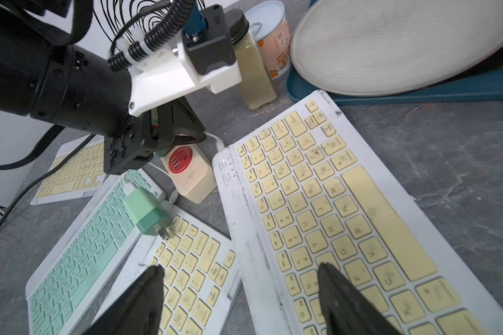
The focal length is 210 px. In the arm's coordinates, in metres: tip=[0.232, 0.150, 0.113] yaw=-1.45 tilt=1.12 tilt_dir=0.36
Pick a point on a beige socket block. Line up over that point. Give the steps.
Beige socket block: at (187, 176)
Going straight down, the gripper lands at: (296, 290)
Error right in the picture ≈ -0.110 m
Error up in the picture ≈ 0.109 m
Picture right, in the arm's axes = (cos(yaw), sin(yaw)) = (cos(-1.45), sin(-1.45)) = (0.121, -0.993)
Picture up, in the arm's axes = (-sin(yaw), cos(yaw)) = (0.993, 0.121)
Move = error right · picture right + error up · picture up = -0.110 · (0.121, -0.993) + 0.109 · (0.993, 0.121) = (0.095, 0.122) m
New position = tip + move = (0.232, 0.150) + (0.095, 0.122) = (0.327, 0.272) m
Distance to move = √(0.095² + 0.122²) = 0.155 m
Lined up before the move (within 0.02 m)? 0.155 ≥ 0.02, so no
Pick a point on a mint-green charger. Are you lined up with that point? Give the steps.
Mint-green charger: at (146, 211)
Going straight down, the gripper lands at: (296, 290)
Error right in the picture ≈ -0.140 m
Error up in the picture ≈ 0.067 m
Picture right, in the arm's axes = (cos(yaw), sin(yaw)) = (cos(-1.45), sin(-1.45)) = (0.121, -0.993)
Picture up, in the arm's axes = (-sin(yaw), cos(yaw)) = (0.993, 0.121)
Move = error right · picture right + error up · picture up = -0.140 · (0.121, -0.993) + 0.067 · (0.993, 0.121) = (0.050, 0.147) m
New position = tip + move = (0.232, 0.150) + (0.050, 0.147) = (0.282, 0.297) m
Distance to move = √(0.050² + 0.147²) = 0.155 m
Lined up (within 0.02 m)? 0.155 ≥ 0.02, so no
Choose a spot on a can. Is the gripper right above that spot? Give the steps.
Can: at (279, 44)
Going straight down, the gripper lands at: (296, 290)
Error right in the picture ≈ 0.022 m (measured parallel to the ground, though from here the point appears left of the landing spot)
Error up in the picture ≈ 0.247 m
Picture right, in the arm's axes = (cos(yaw), sin(yaw)) = (cos(-1.45), sin(-1.45)) = (0.121, -0.993)
Picture up, in the arm's axes = (-sin(yaw), cos(yaw)) = (0.993, 0.121)
Move = error right · picture right + error up · picture up = 0.022 · (0.121, -0.993) + 0.247 · (0.993, 0.121) = (0.248, 0.008) m
New position = tip + move = (0.232, 0.150) + (0.248, 0.008) = (0.480, 0.158) m
Distance to move = √(0.248² + 0.008²) = 0.248 m
Lined up (within 0.02 m)? 0.248 ≥ 0.02, so no
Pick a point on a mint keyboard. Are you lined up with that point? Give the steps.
Mint keyboard: at (82, 253)
Going straight down, the gripper lands at: (296, 290)
Error right in the picture ≈ -0.312 m
Error up in the picture ≈ 0.048 m
Picture right, in the arm's axes = (cos(yaw), sin(yaw)) = (cos(-1.45), sin(-1.45)) = (0.121, -0.993)
Picture up, in the arm's axes = (-sin(yaw), cos(yaw)) = (0.993, 0.121)
Move = error right · picture right + error up · picture up = -0.312 · (0.121, -0.993) + 0.048 · (0.993, 0.121) = (0.010, 0.316) m
New position = tip + move = (0.232, 0.150) + (0.010, 0.316) = (0.242, 0.466) m
Distance to move = √(0.010² + 0.316²) = 0.316 m
Lined up (within 0.02 m)? 0.316 ≥ 0.02, so no
